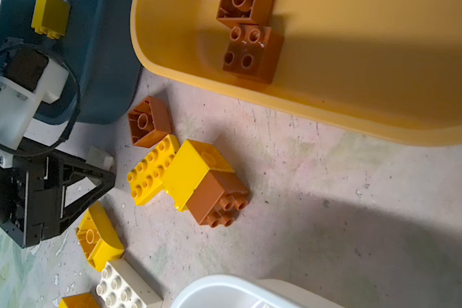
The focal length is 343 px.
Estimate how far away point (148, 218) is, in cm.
31.7
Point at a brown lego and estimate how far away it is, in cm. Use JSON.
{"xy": [149, 121], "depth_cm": 30.1}
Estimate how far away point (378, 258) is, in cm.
19.2
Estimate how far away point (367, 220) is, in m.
0.20
